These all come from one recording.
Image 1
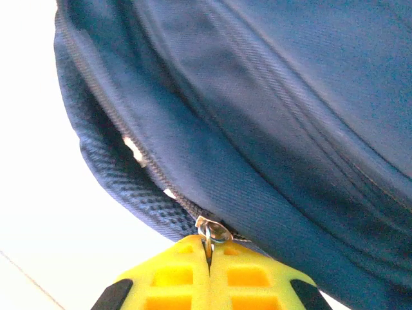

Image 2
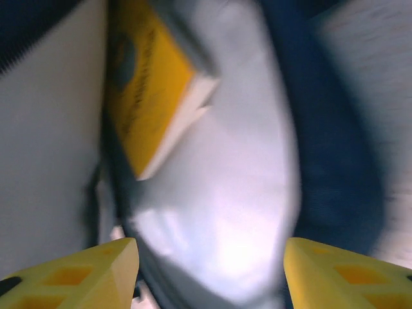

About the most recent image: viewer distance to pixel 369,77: 16cm.
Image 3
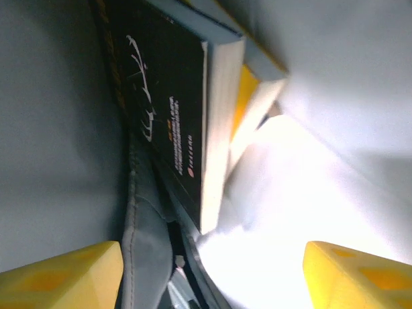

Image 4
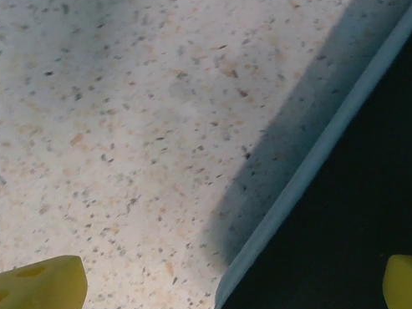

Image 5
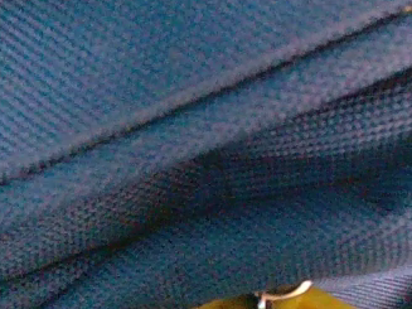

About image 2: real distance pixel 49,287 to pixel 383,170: 18cm.
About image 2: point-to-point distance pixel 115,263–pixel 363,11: 20cm.
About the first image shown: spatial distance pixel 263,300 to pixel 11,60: 26cm.
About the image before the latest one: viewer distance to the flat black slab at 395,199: 13cm.
